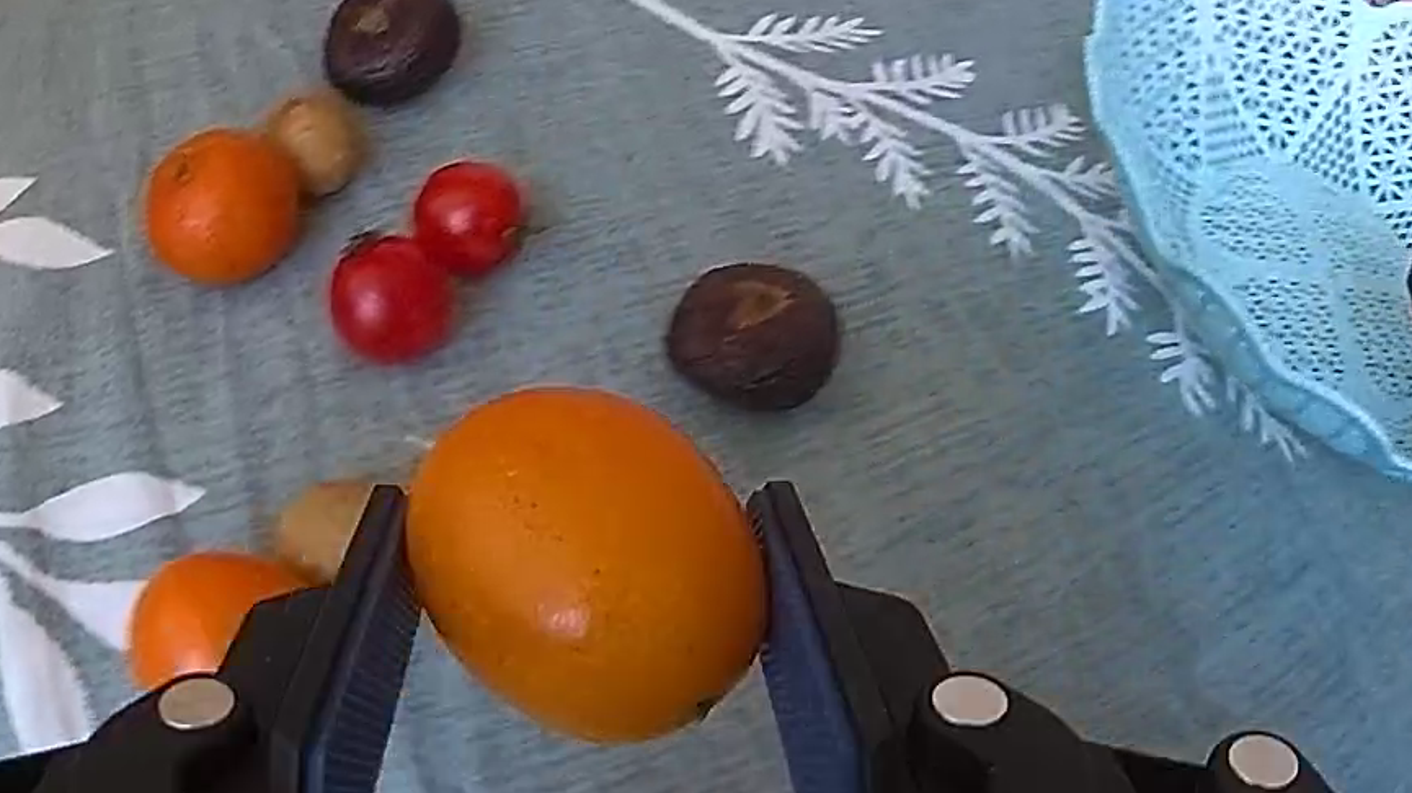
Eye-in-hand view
**Question:** If pixel size alone were used to judge real size, would that method underestimate or overestimate the dark brown fruit seen at (751, 336) relative to the orange seen at (588, 565)? Return JSON.
**Answer:** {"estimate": "underestimate"}

**Question:** If the gripper always grabs whichever remaining object is closest to the camera, would it grab the orange seen at (588, 565) earlier than the dark brown fruit seen at (751, 336)? Return JSON.
**Answer:** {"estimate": "yes"}

